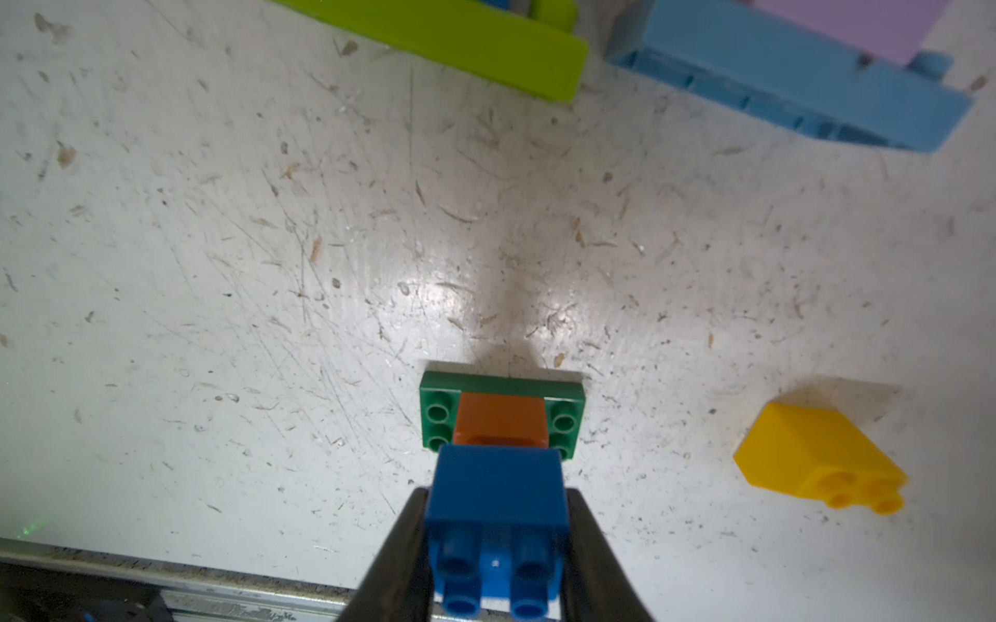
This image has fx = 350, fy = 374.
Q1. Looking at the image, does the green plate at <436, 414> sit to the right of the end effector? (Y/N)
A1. N.

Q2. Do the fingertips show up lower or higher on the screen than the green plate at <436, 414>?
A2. Lower.

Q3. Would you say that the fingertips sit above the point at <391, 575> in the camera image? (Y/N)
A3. Y.

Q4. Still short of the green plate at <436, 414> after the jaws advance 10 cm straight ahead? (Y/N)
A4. N.

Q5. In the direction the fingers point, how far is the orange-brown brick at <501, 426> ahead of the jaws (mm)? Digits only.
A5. 25

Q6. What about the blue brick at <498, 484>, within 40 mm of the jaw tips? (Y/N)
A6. Y.

